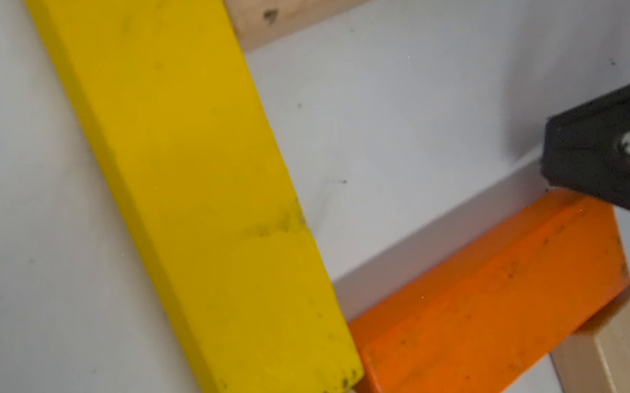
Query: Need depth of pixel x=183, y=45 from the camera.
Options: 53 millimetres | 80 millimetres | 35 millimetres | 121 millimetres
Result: 80 millimetres
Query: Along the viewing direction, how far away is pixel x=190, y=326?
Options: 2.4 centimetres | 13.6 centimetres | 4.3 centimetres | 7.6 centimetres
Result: 7.6 centimetres
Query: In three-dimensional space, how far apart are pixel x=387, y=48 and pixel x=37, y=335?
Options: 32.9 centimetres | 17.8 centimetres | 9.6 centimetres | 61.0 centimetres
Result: 9.6 centimetres
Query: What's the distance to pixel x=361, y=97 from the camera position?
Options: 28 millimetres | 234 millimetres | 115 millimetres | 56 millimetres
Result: 115 millimetres
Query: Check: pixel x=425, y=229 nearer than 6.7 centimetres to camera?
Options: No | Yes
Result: No
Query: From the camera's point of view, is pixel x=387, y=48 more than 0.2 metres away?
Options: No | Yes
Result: No
